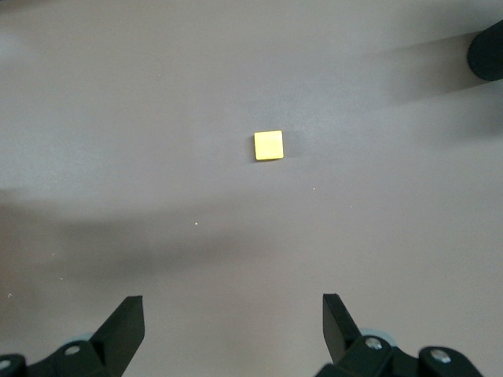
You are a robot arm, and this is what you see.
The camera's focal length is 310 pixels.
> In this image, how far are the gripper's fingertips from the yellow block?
Approx. 0.42 m
